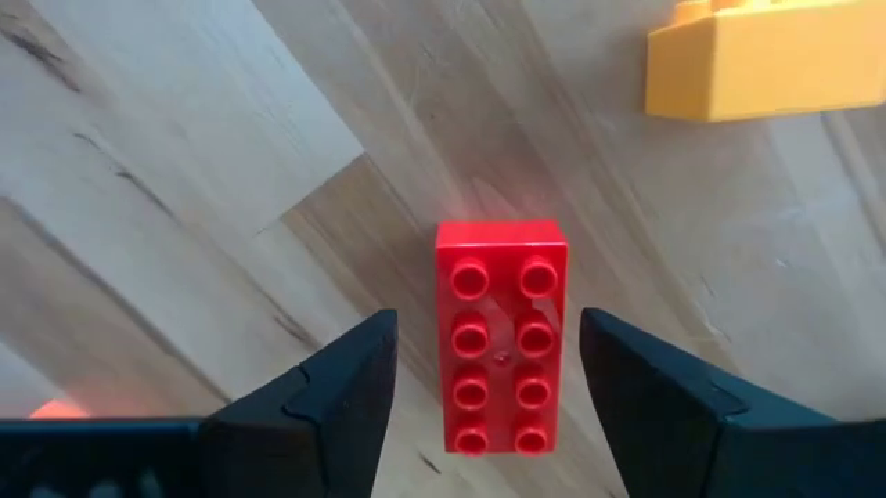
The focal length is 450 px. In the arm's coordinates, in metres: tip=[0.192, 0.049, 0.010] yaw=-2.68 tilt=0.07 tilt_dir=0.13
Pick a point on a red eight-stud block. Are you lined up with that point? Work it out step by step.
Red eight-stud block: pixel (501, 354)
Spot straight below the gripper: (495, 325)
Error right in the image ≈ 0.001 m
Error up in the image ≈ -0.008 m
Image right, in the arm's axes = (cos(yaw), sin(yaw)) = (cos(-2.68), sin(-2.68)) = (-0.895, -0.445)
Image up, in the arm's axes = (-sin(yaw), cos(yaw)) = (0.445, -0.895)
Move = error right × image right + error up × image up = 0.001 × (-0.895, -0.445) + (-0.008) × (0.445, -0.895) = (-0.004, 0.007) m
Target = tip + move = (0.192, 0.049) + (-0.004, 0.007) = (0.188, 0.056) m
Distance to move = √((-0.004)² + 0.007²) = 0.008 m
Lined up (within 0.02 m)? 0.008 < 0.02, so yes
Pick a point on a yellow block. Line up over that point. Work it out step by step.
Yellow block: pixel (760, 57)
Spot straight below the gripper: (495, 325)
Error right in the image ≈ 0.044 m
Error up in the image ≈ 0.060 m
Image right, in the arm's axes = (cos(yaw), sin(yaw)) = (cos(-2.68), sin(-2.68)) = (-0.895, -0.445)
Image up, in the arm's axes = (-sin(yaw), cos(yaw)) = (0.445, -0.895)
Move = error right × image right + error up × image up = 0.044 × (-0.895, -0.445) + 0.060 × (0.445, -0.895) = (-0.013, -0.073) m
Target = tip + move = (0.192, 0.049) + (-0.013, -0.073) = (0.179, -0.024) m
Distance to move = √((-0.013)² + (-0.073)²) = 0.074 m
Lined up already (within 0.02 m)? 0.074 ≥ 0.02, so no
